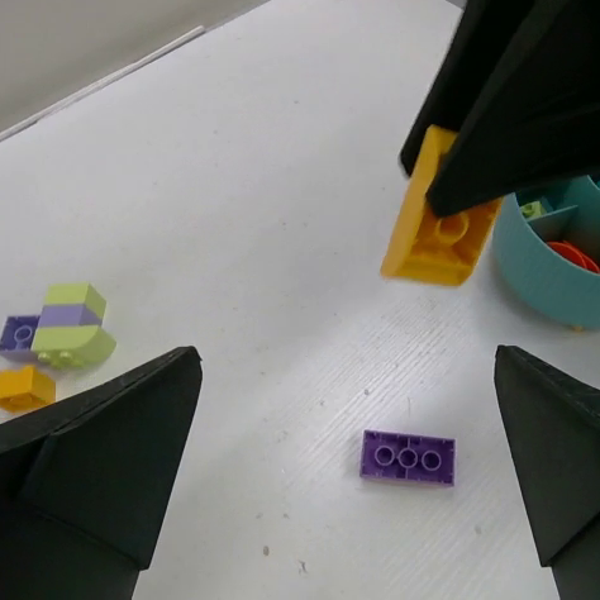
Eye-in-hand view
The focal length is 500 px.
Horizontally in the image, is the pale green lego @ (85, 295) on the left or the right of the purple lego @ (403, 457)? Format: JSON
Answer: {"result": "left"}
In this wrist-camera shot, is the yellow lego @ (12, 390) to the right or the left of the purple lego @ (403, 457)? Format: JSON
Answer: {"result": "left"}
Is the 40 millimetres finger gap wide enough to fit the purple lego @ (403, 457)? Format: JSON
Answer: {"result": true}
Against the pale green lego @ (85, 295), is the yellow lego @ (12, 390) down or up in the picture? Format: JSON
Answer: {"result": "down"}
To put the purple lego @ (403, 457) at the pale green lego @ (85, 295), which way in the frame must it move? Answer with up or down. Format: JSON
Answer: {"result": "up"}
